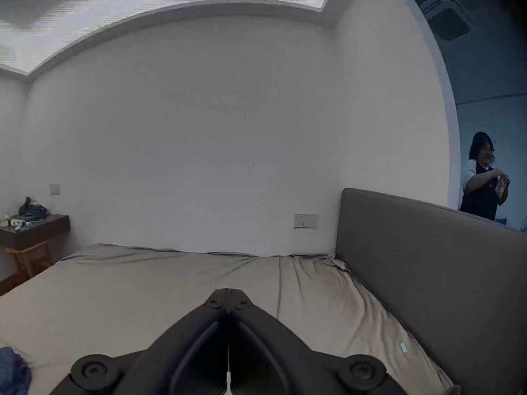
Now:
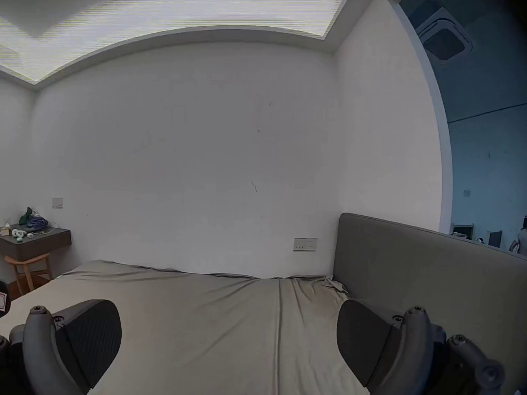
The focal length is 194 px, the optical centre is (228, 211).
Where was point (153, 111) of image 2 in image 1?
[146, 90]
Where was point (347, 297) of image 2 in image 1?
[349, 276]
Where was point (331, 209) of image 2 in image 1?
[333, 185]
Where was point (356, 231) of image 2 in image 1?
[357, 206]
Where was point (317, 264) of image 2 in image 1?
[319, 242]
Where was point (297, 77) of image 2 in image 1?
[294, 49]
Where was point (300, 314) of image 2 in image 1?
[300, 293]
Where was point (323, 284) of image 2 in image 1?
[325, 262]
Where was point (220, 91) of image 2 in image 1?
[214, 65]
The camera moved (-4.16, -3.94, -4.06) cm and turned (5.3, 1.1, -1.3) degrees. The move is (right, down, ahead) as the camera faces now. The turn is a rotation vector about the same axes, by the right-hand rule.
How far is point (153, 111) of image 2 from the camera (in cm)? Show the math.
Same point in image 1: (146, 90)
Lens distortion: too large to triangulate
Estimated depth ≈ 127.9 cm
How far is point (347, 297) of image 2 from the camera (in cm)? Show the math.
Same point in image 1: (349, 276)
Lens distortion: too large to triangulate
Estimated depth ≈ 98.8 cm
